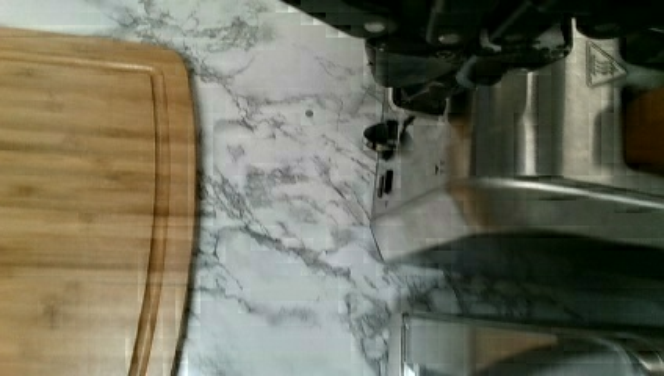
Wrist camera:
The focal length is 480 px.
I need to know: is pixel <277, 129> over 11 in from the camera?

yes

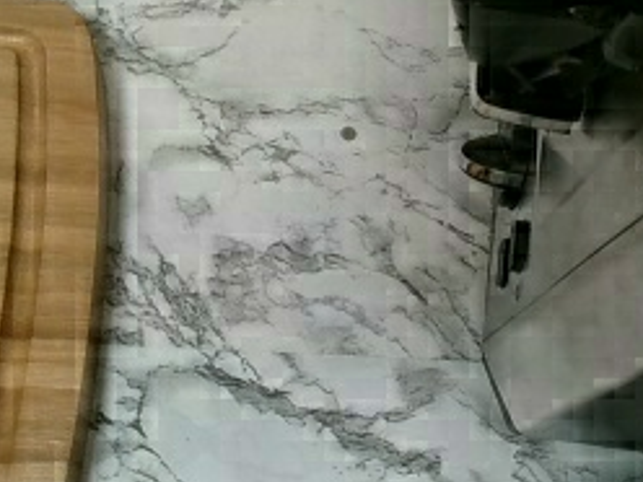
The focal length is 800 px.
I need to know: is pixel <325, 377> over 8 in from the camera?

yes

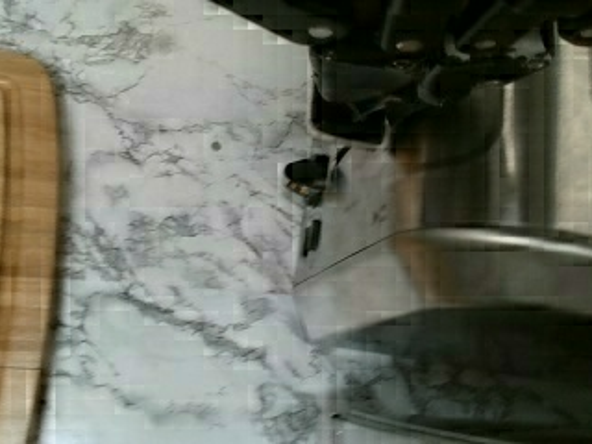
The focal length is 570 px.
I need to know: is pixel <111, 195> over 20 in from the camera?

no

